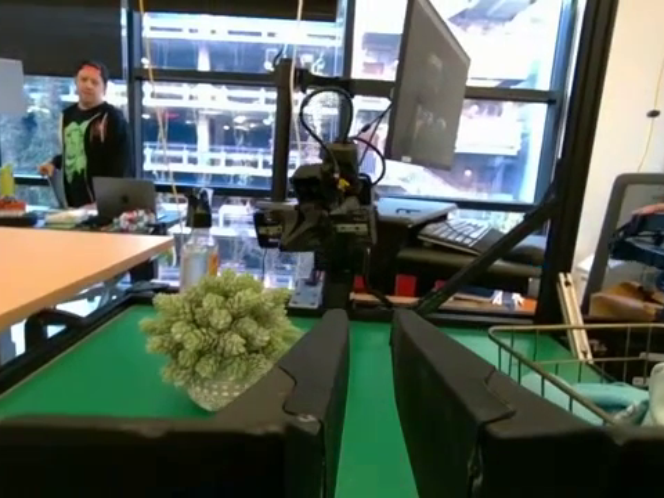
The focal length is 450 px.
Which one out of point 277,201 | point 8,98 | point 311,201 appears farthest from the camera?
point 8,98

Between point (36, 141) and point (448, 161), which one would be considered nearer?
point (448, 161)

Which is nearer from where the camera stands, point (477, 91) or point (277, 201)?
point (277, 201)

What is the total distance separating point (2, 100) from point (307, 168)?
3221 mm

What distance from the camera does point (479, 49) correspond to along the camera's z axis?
3317mm

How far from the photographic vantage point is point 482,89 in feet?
11.08

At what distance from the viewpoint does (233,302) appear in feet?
1.40

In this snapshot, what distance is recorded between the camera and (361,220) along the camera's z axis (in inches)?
24.28

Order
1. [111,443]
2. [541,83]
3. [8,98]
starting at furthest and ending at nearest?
[541,83]
[8,98]
[111,443]

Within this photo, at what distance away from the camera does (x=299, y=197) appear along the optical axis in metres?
0.64

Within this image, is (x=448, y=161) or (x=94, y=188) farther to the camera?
(x=94, y=188)

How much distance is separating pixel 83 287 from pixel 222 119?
268.0 centimetres

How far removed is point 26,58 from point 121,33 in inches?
26.74

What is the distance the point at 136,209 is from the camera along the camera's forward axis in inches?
88.79

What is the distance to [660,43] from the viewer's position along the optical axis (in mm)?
3009

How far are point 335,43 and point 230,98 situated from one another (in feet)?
2.81

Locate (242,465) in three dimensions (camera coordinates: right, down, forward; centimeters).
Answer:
(-0.7, 1.7, 3.5)

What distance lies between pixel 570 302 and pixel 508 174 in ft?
9.97

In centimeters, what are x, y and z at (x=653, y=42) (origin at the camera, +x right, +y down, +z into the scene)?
(210.9, -135.8, 300.6)

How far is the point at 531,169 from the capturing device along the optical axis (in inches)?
138.64

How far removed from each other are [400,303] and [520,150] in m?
3.11

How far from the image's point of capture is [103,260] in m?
0.98

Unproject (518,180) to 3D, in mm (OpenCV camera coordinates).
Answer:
(1441, -531, 3529)
